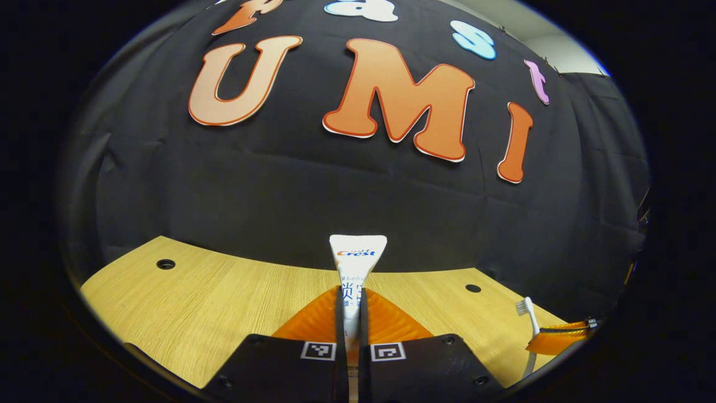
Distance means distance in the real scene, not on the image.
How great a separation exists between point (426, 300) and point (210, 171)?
27.10 inches

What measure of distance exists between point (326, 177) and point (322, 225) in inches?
5.45

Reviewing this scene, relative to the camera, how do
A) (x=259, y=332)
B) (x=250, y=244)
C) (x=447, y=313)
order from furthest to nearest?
1. (x=250, y=244)
2. (x=447, y=313)
3. (x=259, y=332)

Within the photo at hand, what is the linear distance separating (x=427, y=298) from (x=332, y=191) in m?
0.41

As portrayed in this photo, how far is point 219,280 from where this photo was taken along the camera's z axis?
358 mm

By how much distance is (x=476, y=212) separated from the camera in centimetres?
54.4

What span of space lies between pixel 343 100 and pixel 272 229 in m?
0.41

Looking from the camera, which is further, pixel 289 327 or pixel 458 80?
pixel 458 80

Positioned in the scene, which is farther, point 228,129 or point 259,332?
point 228,129

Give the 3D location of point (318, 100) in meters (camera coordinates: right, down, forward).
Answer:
(-0.089, -0.267, 0.404)

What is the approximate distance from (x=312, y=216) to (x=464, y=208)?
441 millimetres

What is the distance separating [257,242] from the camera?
48.5 centimetres

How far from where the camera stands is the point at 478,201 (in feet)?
1.75

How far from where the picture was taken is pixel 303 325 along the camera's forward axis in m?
0.08

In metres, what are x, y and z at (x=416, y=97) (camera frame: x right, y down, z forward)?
(0.152, -0.298, 0.426)

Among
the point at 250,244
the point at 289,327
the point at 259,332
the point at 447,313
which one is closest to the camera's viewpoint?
the point at 289,327

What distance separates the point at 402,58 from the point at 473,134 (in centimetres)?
31.3

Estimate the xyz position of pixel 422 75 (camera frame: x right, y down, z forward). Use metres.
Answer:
(0.179, -0.380, 0.412)

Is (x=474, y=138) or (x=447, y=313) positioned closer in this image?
(x=447, y=313)

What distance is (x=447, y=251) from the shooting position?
579 mm

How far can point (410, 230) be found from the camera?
21.07 inches

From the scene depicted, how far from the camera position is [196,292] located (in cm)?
27.9

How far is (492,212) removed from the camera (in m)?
0.56
